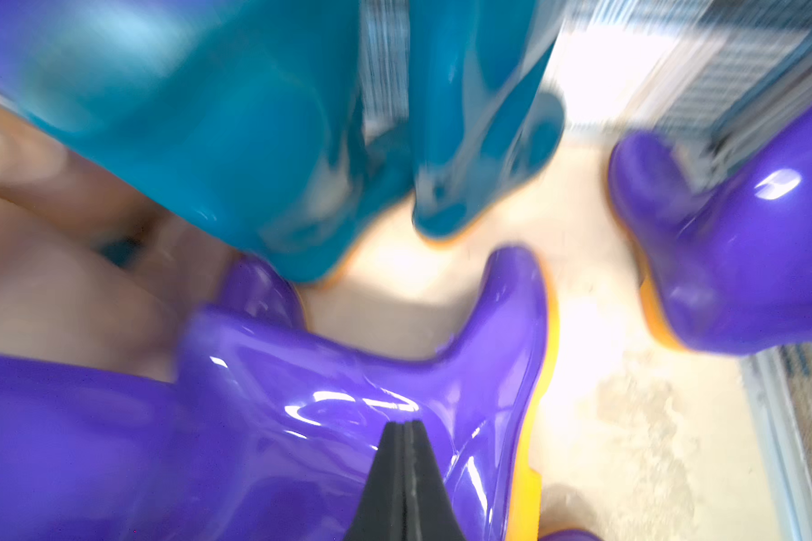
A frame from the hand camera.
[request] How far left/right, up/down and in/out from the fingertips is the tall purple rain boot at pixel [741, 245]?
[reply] Your fingertips get to the tall purple rain boot at pixel [741, 245] if you move the hand 24.7cm to the right, 0.2cm up and 14.7cm forward.
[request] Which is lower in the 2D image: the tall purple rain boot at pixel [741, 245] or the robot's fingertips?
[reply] In the 2D image, the robot's fingertips appear lower than the tall purple rain boot at pixel [741, 245].
